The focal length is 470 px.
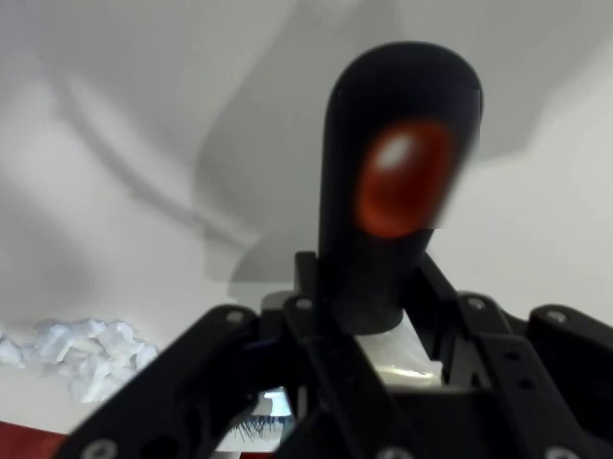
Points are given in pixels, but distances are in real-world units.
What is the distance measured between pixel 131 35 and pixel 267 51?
0.186ft

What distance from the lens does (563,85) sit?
8.75 inches

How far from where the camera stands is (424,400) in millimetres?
95

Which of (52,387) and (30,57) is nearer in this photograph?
(30,57)

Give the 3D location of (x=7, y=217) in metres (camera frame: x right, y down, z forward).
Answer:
(-0.179, -0.008, 0.270)

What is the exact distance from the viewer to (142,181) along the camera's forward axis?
25.4 centimetres

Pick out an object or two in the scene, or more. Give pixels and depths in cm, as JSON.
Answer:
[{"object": "brush", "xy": [405, 102], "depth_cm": 10.2}]

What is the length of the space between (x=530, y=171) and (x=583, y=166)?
28mm

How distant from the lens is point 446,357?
13.4 cm

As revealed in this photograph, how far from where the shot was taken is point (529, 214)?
295 mm

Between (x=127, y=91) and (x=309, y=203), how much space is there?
0.116 m

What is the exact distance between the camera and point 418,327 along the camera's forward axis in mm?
154

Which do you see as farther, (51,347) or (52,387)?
(52,387)

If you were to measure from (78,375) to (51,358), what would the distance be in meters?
0.044

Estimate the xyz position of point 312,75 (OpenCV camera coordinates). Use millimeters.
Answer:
(2, -69, 210)

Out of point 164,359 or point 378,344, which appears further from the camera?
point 378,344

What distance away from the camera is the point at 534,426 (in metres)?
0.078

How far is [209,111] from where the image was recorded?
221 millimetres
